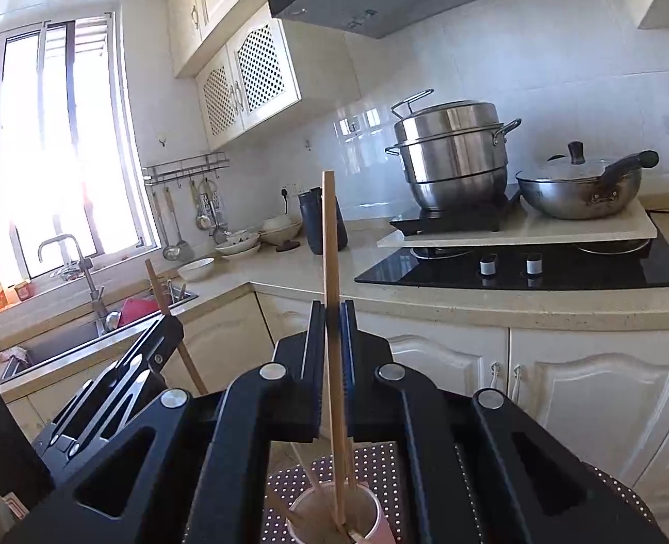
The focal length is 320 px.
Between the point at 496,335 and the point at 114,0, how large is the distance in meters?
2.163

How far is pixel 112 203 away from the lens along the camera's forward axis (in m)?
1.234

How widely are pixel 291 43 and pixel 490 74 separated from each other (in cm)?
67.5

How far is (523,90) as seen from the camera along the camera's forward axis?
0.723 metres

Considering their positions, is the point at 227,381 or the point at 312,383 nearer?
the point at 312,383

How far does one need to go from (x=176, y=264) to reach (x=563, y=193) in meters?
1.485

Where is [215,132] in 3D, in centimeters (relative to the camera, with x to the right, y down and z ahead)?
(-58.5, -66.3, 136.8)

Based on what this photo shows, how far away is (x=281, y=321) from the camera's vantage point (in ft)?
3.332

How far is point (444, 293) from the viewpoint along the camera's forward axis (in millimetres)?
608

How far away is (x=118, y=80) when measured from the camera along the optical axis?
1104mm

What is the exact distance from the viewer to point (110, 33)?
3.345ft

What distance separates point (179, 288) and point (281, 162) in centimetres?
85.7

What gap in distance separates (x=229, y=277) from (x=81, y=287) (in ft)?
2.332

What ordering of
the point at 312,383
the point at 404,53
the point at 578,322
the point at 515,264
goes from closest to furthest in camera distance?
the point at 312,383, the point at 578,322, the point at 515,264, the point at 404,53

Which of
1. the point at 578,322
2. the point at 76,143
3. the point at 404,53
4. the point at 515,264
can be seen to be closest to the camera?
the point at 578,322

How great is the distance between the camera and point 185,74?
1.255 m

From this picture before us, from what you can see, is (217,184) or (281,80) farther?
(217,184)

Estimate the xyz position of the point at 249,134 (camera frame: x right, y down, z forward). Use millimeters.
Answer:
(-383, -604, 1294)

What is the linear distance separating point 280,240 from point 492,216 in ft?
3.516

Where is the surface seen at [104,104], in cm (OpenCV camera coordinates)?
(-116.1, -79.1, 111.7)

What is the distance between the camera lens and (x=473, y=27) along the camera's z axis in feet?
2.363

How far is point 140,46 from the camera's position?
1.089m
